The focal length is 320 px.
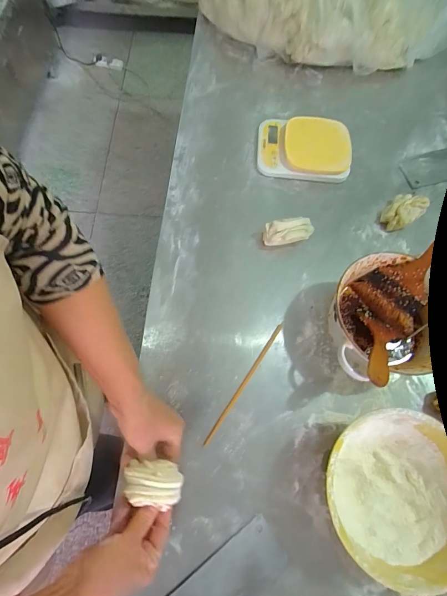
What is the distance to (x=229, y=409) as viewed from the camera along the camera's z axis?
1.711 feet

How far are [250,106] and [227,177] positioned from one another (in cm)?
20.8

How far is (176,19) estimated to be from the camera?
1.750 metres

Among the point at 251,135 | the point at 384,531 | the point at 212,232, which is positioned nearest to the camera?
the point at 384,531

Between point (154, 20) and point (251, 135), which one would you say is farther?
point (154, 20)

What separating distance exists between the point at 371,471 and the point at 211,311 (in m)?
0.362

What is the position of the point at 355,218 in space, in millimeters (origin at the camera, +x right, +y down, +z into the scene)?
(273, -163, 655)

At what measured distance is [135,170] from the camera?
1.600m

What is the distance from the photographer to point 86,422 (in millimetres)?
368

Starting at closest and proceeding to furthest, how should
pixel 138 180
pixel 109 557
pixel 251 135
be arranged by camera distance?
pixel 109 557 → pixel 251 135 → pixel 138 180

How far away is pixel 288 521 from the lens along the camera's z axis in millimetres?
471

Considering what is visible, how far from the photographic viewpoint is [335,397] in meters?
0.532

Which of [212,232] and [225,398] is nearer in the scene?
[225,398]

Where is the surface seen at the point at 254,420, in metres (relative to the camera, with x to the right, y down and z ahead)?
(0.051, 0.201, 0.520)

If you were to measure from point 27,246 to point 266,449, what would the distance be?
0.435 meters

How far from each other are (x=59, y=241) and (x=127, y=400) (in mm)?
201

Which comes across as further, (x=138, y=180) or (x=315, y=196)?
(x=138, y=180)

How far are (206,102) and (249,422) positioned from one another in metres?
0.699

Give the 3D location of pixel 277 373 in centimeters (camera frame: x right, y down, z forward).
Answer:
(9.2, 13.0, 54.7)

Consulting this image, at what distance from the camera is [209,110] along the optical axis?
72.6 cm

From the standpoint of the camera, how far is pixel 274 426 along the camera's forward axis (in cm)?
51.5

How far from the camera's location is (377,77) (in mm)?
789

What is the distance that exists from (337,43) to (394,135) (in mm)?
250
